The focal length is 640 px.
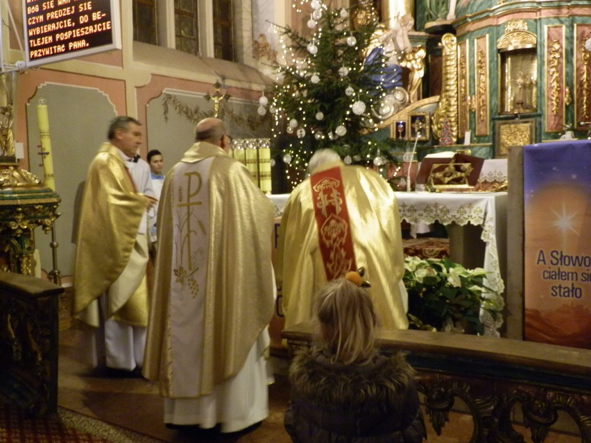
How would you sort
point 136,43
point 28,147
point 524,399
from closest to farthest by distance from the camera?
point 524,399 → point 28,147 → point 136,43

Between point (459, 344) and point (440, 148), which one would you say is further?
point (440, 148)

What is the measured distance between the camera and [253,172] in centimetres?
628

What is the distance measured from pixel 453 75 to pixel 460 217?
6.62 m

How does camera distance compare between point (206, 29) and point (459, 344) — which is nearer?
point (459, 344)

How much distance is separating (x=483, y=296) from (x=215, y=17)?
664cm

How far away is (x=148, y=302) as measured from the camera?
434 centimetres

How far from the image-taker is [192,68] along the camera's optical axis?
8.30 m

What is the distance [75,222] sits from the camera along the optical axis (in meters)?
4.39

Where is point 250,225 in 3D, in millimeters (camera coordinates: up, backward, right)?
(-20, -3059, -215)

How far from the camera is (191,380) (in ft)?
9.79

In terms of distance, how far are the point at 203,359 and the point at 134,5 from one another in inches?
259

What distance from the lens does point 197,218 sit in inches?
121

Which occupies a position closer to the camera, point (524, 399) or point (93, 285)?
point (524, 399)

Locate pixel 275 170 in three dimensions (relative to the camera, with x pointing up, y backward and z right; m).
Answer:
(0.78, -9.69, -0.31)

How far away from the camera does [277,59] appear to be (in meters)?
9.66

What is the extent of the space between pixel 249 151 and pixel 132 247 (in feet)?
8.34

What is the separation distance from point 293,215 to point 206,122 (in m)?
0.76

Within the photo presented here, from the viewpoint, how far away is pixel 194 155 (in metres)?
3.13

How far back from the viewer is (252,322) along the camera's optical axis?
3020mm

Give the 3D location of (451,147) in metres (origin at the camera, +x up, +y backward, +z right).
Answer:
(1.19, -10.15, 2.49)

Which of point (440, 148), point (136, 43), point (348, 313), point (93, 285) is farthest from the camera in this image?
point (440, 148)

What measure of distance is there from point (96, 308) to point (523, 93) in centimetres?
809
